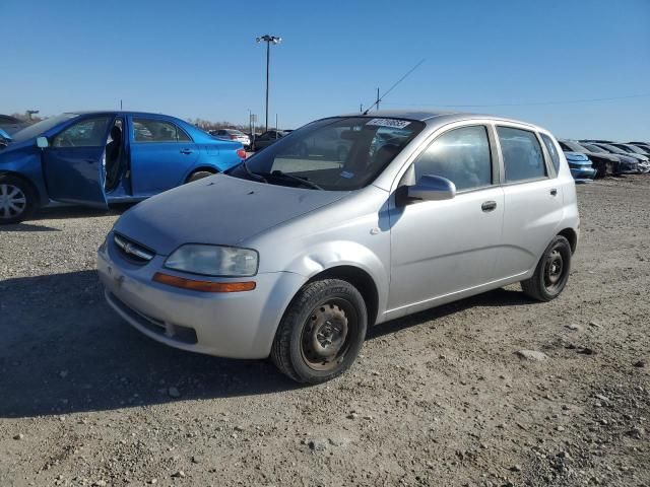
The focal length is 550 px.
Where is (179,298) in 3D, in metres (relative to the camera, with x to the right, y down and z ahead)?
(-0.79, 0.30, 2.96)

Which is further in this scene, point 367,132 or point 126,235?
point 367,132

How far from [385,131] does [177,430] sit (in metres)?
2.47

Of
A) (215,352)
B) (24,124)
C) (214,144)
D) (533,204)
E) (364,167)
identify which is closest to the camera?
(215,352)

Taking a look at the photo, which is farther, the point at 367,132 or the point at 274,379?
the point at 367,132

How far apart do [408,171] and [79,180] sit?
200 inches

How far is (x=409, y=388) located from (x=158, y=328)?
157cm

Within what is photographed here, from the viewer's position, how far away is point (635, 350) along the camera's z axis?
163 inches

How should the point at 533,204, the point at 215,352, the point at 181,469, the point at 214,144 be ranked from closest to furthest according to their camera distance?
the point at 181,469 < the point at 215,352 < the point at 533,204 < the point at 214,144

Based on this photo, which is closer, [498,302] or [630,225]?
[498,302]

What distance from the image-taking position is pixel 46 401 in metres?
3.02

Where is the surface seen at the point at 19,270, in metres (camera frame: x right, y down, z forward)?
(-2.85, 0.25, 5.11)

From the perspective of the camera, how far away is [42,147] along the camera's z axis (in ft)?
23.1

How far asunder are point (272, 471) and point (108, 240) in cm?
197

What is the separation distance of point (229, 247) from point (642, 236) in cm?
818

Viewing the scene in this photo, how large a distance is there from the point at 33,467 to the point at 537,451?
243 centimetres

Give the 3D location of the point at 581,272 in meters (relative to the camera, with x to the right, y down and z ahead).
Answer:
(2.98, 0.34, 6.34)

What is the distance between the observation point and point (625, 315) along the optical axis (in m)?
4.95

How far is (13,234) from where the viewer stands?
657cm

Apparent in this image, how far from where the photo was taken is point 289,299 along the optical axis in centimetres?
306

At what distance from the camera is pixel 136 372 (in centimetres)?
337

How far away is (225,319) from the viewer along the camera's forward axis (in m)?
2.94

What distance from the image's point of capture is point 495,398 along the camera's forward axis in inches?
131
